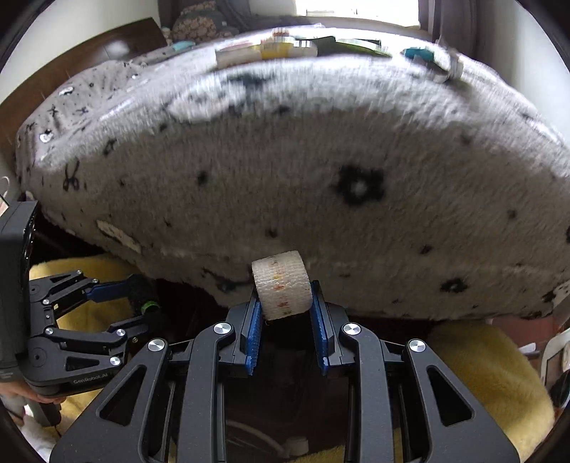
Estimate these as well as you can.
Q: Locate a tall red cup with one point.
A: This photo doesn't show any tall red cup.
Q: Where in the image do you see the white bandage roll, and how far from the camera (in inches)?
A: (281, 287), 3.9 in
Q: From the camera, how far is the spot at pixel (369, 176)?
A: The spot at pixel (369, 176) sits about 4.3 in away.
